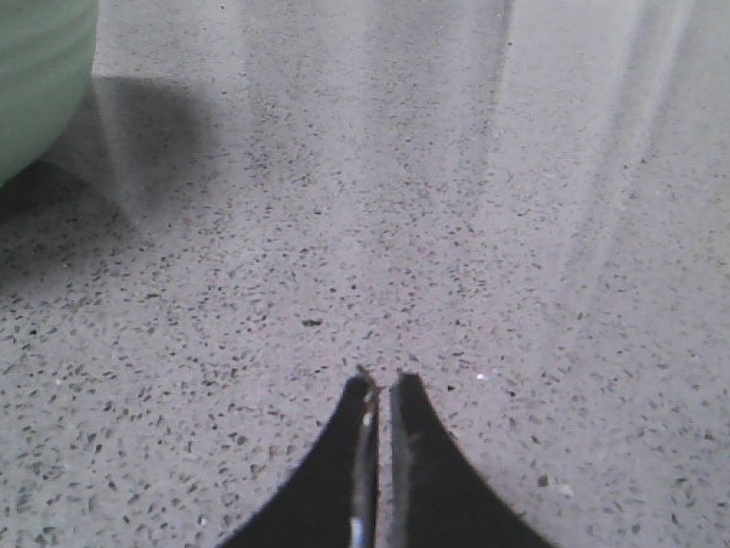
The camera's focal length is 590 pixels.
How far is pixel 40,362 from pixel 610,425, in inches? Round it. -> About 6 in.
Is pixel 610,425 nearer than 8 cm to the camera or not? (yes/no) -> No.
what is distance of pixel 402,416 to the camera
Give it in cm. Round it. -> About 10 cm.
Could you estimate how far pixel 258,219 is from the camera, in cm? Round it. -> About 24 cm.
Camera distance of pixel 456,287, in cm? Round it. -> About 21 cm.
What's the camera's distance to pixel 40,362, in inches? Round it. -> About 7 in.
